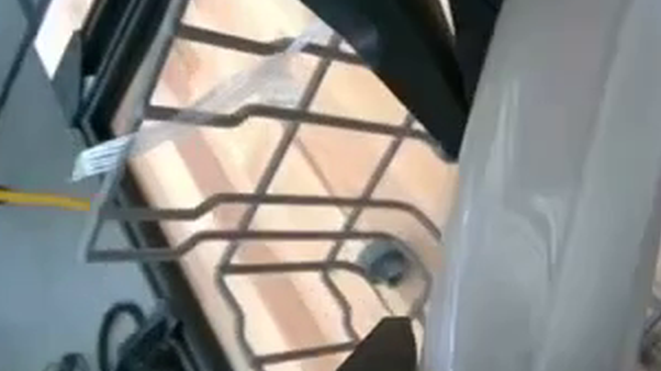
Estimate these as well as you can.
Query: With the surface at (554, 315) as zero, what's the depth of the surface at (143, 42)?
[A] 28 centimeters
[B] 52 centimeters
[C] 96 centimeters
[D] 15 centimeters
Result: B
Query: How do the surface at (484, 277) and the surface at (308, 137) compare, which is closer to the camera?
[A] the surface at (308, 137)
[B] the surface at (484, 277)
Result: B
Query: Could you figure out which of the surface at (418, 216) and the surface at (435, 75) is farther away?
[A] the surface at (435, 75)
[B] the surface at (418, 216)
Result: B
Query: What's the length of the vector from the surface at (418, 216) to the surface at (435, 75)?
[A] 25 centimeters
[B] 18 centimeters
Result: A
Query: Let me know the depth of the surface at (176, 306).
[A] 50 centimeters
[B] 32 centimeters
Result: A
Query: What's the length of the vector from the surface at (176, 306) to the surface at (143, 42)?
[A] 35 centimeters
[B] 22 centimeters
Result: B
